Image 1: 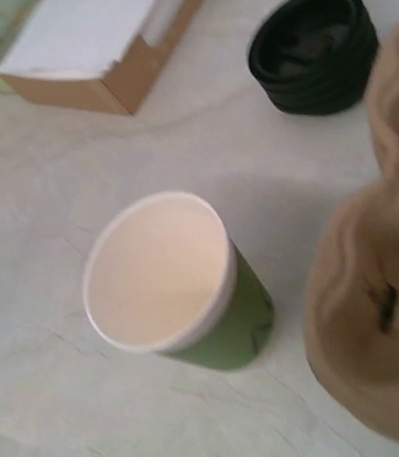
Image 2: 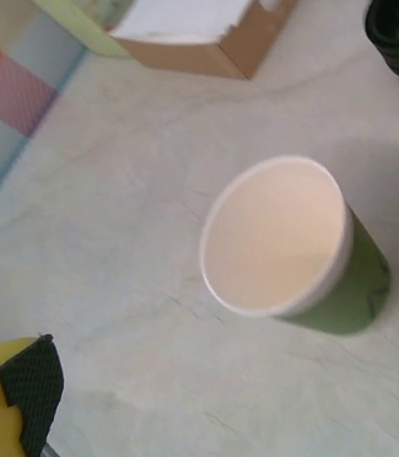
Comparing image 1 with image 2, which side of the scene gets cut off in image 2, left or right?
right
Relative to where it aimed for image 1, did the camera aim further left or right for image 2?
left
